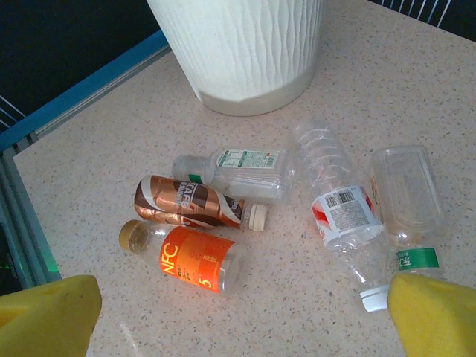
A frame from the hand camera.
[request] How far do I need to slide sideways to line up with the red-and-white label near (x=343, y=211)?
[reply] Right by 10.6 centimeters.
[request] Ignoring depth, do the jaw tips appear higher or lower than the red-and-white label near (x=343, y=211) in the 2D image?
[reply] Lower.
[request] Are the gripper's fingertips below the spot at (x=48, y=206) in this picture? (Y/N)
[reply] Y.
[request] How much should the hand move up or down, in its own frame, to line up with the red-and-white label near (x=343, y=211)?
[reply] Down by 9.0 centimeters.
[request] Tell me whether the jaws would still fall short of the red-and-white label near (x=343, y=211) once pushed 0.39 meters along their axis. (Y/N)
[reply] N.
